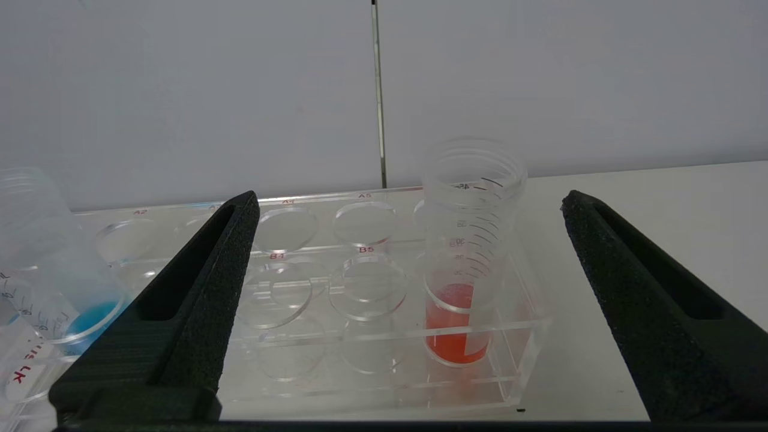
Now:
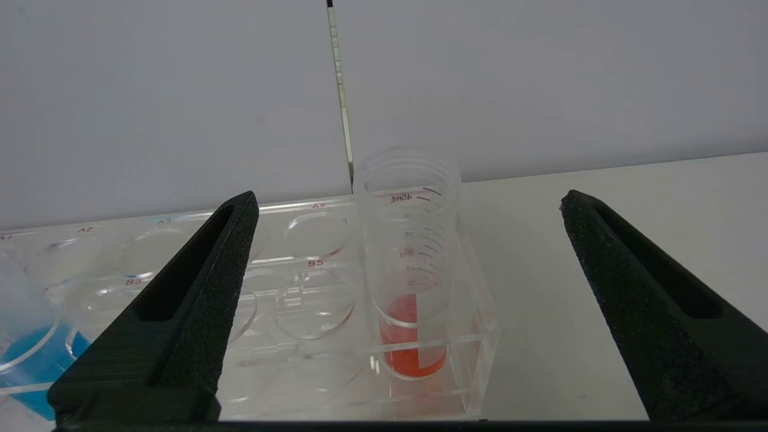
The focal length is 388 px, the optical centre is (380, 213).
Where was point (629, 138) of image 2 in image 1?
[659, 141]
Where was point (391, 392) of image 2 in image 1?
[429, 378]
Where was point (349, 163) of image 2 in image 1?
[381, 158]
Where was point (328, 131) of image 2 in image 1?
[363, 125]
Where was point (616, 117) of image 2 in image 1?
[647, 120]
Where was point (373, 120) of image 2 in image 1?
[407, 116]
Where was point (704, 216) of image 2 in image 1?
[734, 220]
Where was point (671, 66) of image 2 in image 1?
[706, 69]
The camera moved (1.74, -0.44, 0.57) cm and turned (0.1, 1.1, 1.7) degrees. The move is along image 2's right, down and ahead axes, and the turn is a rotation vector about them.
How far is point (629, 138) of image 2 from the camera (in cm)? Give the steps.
Same point in image 1: (659, 141)
Lens distortion: small
Without the rotation = (659, 141) rotated by (-0.1, -1.1, -1.7) degrees = (646, 135)
Shift in x = 646 - 629 = 17 px
Pixels from centre = 646 - 380 = 266 px
Depth = (focal length * move right - pixels from centre * move ahead) / shift = (388 * 1.74 - 266 * 0.57) / 17 = (675.12 - 151.62) / 17 = 523.5 / 17 = 30.8 cm
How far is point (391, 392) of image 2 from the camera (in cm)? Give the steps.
Same point in image 1: (429, 378)
Lens distortion: small
Without the rotation = (429, 378) rotated by (-0.1, -1.1, -1.7) degrees = (426, 377)
Shift in x = 426 - 391 = 35 px
Pixels from centre = 426 - 380 = 46 px
Depth = (focal length * move right - pixels from centre * move ahead) / shift = (388 * 1.74 - 46 * 0.57) / 35 = (675.12 - 26.22) / 35 = 648.9 / 35 = 18.5 cm
